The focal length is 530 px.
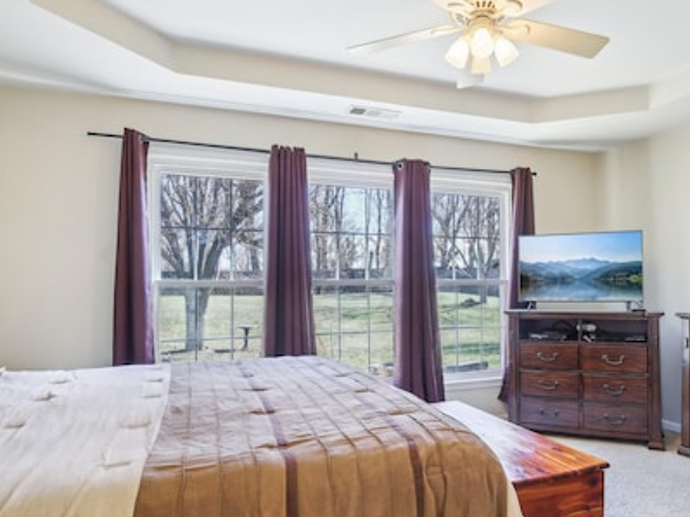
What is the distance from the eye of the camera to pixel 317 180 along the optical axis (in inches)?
165

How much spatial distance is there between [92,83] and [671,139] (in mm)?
4262

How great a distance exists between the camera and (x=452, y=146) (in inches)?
176

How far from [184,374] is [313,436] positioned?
130 cm

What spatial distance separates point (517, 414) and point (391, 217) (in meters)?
1.87

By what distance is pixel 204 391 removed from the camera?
2198 mm

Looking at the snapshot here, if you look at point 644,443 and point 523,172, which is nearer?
point 644,443

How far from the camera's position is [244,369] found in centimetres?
270

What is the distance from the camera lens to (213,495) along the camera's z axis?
48.5 inches

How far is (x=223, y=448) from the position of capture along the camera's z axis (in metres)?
1.44

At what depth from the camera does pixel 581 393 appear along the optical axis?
378cm

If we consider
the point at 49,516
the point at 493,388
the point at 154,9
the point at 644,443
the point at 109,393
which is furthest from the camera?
the point at 493,388

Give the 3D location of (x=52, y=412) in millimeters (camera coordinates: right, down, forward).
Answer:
(-960, 518, 1917)

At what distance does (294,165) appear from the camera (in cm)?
393

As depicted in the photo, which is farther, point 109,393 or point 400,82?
point 400,82

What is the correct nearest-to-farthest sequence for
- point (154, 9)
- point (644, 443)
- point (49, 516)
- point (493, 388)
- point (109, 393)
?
point (49, 516) < point (109, 393) < point (154, 9) < point (644, 443) < point (493, 388)

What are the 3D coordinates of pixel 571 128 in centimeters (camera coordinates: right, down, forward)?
(183, -104, 413)

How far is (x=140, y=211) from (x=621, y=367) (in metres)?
3.49

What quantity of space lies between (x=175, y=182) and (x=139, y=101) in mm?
564

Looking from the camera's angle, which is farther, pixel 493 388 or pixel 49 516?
pixel 493 388

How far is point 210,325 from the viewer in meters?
3.94

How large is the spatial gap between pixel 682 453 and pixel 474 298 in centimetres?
195

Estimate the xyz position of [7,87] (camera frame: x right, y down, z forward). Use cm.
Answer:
(-201, -103, 358)
